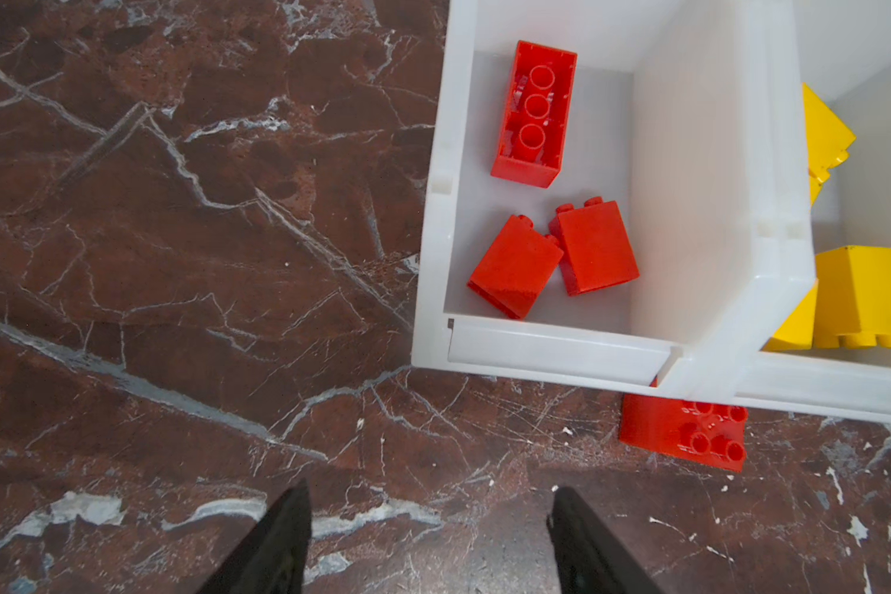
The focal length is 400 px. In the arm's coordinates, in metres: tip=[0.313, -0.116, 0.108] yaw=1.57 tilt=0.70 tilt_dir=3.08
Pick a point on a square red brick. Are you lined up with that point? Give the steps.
Square red brick: at (681, 431)
Going straight down, the gripper lands at: (415, 447)
Offset right in the picture ≈ 0.120 m
Offset up in the picture ≈ 0.008 m
Picture right, in the arm's axes = (cos(yaw), sin(yaw)) = (cos(1.57), sin(1.57)) = (0.001, 1.000)
Picture up, in the arm's axes = (-sin(yaw), cos(yaw)) = (-1.000, 0.001)
Move = offset right × picture right + offset up × picture up = 0.120 × (0.001, 1.000) + 0.008 × (-1.000, 0.001) = (-0.008, 0.120) m
Target = tip + move = (0.313, -0.116) + (-0.008, 0.120) = (0.305, 0.004) m
Distance to move = √((-0.008)² + 0.120²) = 0.120 m
Lined up (within 0.02 m)? 0.120 ≥ 0.02, so no
